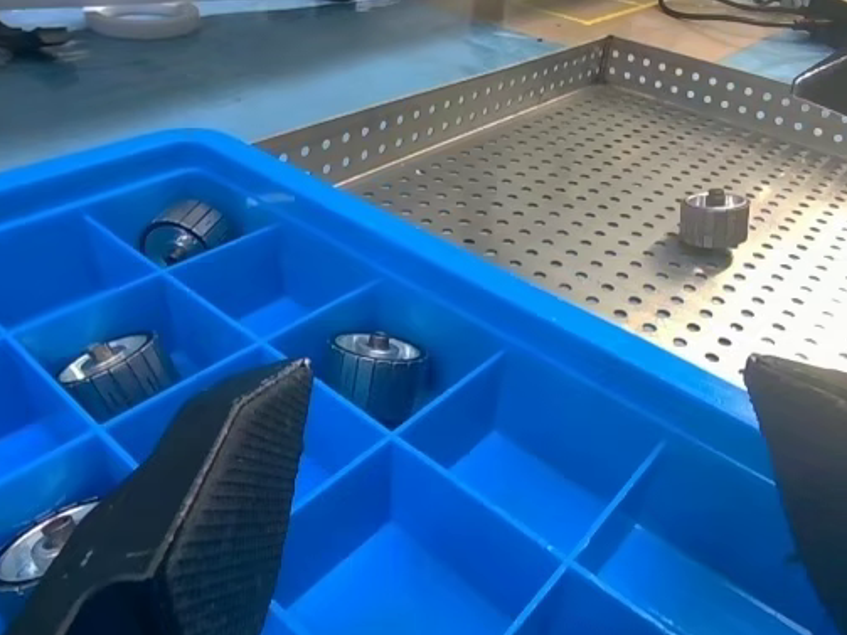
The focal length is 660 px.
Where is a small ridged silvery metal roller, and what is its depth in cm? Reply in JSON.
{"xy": [379, 371], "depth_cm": 21.8}
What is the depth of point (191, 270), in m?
0.244
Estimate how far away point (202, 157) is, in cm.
28.2
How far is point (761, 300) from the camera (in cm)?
32.9
